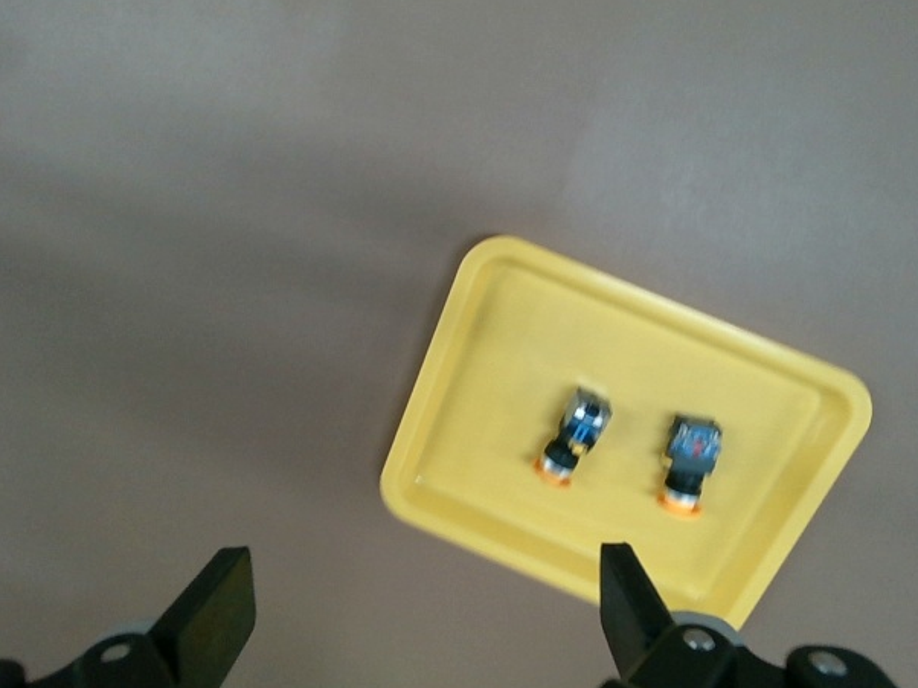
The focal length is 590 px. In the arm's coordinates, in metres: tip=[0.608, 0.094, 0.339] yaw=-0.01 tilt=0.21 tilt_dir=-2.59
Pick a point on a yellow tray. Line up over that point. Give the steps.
Yellow tray: pixel (539, 325)
Going straight down, the gripper lands at: (521, 320)
Error right in the image ≈ 0.015 m
Error up in the image ≈ -0.005 m
Image right, in the arm's axes = (cos(yaw), sin(yaw)) = (cos(-0.01), sin(-0.01)) = (1.000, -0.010)
Image up, in the arm's axes = (-sin(yaw), cos(yaw)) = (0.010, 1.000)
Move = error right * image right + error up * image up = 0.015 * (1.000, -0.010) + (-0.005) * (0.010, 1.000) = (0.015, -0.005) m
Target = tip + move = (0.608, 0.094) + (0.015, -0.005) = (0.623, 0.089) m
Distance to move = sqrt(0.015^2 + (-0.005)^2) = 0.016 m
Lined up before the move (within 0.02 m)? 0.016 < 0.02, so yes
